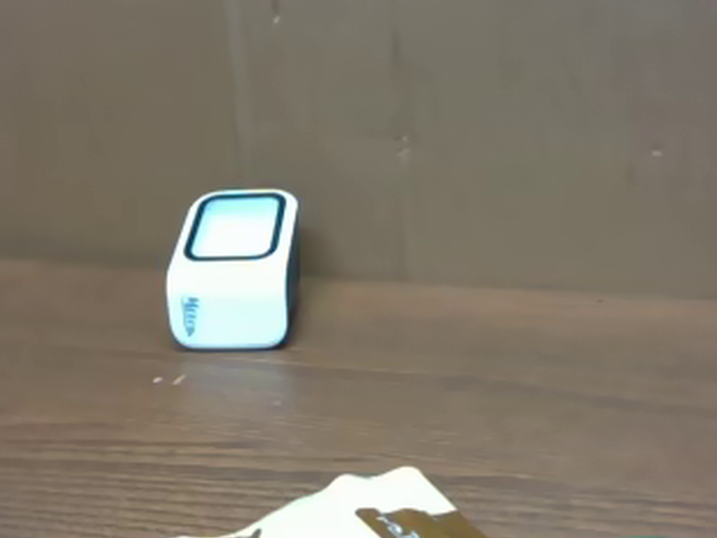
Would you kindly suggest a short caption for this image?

A small white gadget rests on a tabletop near a plain wall.

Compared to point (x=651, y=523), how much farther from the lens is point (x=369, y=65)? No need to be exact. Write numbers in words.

Two hundred fifty millimetres.

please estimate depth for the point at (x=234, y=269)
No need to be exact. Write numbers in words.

Five hundred forty-four millimetres.

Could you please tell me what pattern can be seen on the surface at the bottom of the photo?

Horizontal wood grain

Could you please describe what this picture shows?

A small white device with rounded corners and a dark-rimmed square panel sits on a brown wooden surface against a plain brownish-grey backdrop, with part of a white and brown item at the bottom edge.

